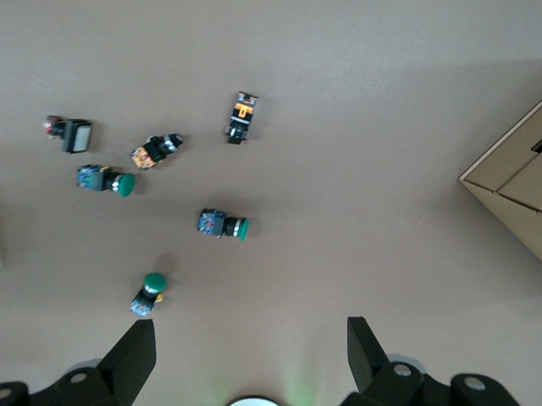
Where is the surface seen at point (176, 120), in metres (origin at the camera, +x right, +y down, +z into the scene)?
(-0.149, -0.130, 0.506)

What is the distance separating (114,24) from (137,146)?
17.6cm

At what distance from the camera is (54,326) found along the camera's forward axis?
0.628 m

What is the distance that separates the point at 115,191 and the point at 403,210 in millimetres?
468

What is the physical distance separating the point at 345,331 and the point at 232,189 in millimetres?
347

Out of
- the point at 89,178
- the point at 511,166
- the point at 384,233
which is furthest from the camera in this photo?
the point at 384,233

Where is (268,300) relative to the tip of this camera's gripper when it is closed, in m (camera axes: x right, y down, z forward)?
(0.002, 0.118, 0.440)

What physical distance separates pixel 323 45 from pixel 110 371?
478mm

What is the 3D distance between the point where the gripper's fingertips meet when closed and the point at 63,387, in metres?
0.084

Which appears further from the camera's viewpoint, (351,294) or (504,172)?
(351,294)

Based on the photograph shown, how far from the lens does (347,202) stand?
0.544 m

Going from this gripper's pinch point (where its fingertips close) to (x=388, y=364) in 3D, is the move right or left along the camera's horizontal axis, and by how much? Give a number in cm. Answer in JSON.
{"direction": "right", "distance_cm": 5.0}

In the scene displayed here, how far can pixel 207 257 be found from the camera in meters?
0.578

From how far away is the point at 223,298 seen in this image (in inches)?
23.74

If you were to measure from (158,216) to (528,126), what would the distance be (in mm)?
590

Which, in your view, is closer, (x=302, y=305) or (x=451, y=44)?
(x=451, y=44)

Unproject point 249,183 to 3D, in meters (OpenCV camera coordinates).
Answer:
(-0.038, -0.033, 0.536)

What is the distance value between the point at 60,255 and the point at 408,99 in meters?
0.641

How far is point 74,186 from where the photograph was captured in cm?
54.0

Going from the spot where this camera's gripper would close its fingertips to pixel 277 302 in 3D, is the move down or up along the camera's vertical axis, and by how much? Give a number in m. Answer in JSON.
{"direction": "down", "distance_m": 0.121}

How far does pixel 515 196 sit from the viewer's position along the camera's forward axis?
0.406 metres

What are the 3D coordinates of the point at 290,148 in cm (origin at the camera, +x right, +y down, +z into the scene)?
(2.8, -8.8, 51.7)

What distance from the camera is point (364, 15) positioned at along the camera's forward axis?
45.9 cm

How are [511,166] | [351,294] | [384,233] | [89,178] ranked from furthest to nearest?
1. [351,294]
2. [384,233]
3. [89,178]
4. [511,166]

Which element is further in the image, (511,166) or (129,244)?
(129,244)

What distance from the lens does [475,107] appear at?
0.494 m

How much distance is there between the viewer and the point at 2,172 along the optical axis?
0.534m
